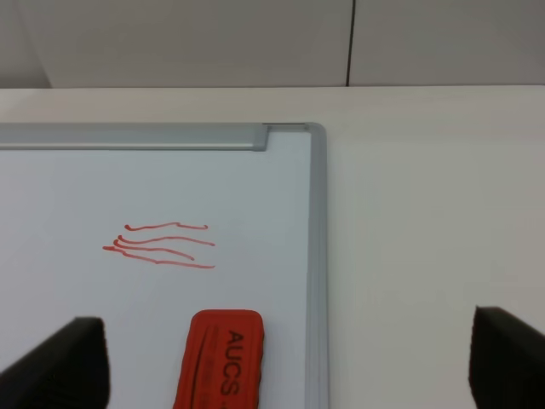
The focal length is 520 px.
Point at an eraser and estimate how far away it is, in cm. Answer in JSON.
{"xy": [220, 362], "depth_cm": 38.5}
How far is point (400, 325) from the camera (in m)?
0.437
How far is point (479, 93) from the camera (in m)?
0.676
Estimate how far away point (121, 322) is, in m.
0.445
